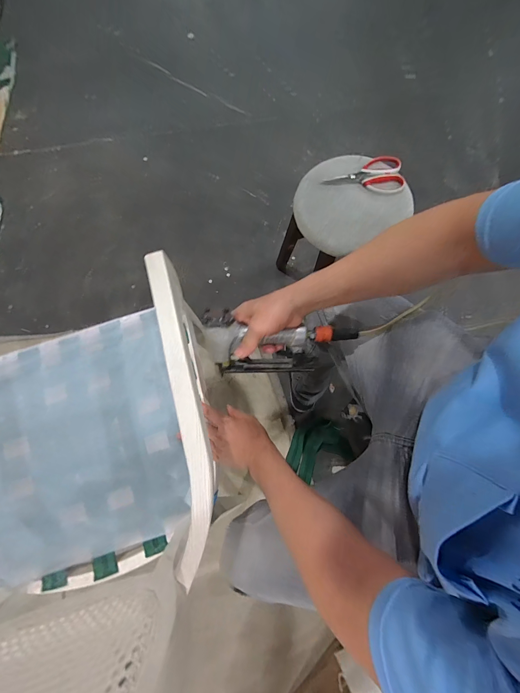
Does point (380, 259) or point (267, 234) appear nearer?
point (380, 259)

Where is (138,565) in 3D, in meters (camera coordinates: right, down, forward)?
(-0.218, 0.392, 0.508)

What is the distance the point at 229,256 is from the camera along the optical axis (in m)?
1.124

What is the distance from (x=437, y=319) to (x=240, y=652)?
1040mm

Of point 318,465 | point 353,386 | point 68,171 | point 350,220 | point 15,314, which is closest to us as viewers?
point 353,386

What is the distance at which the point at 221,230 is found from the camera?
3.680 ft

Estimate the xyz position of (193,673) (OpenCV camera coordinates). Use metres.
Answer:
(-0.187, 0.917, 0.794)

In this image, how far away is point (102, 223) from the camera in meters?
1.232

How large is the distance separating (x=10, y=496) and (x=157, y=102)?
1659mm

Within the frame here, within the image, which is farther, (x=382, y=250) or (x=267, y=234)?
(x=267, y=234)

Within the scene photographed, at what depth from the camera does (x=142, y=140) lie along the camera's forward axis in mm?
1193

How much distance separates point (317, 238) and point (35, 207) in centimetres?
130.0

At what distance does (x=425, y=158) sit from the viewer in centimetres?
130.3

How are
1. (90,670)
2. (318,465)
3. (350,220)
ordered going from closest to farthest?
(90,670) < (350,220) < (318,465)

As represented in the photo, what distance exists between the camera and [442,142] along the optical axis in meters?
1.250

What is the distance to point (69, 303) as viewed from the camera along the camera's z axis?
3.632 ft

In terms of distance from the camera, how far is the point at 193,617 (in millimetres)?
816

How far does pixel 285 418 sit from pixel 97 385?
0.593m

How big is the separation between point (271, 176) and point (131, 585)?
1336 millimetres

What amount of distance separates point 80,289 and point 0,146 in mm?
845

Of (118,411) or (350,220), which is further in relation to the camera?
(350,220)

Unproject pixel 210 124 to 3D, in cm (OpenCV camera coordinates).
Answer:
(-22.2, -99.4, 126.9)

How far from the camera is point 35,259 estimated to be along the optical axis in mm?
1156
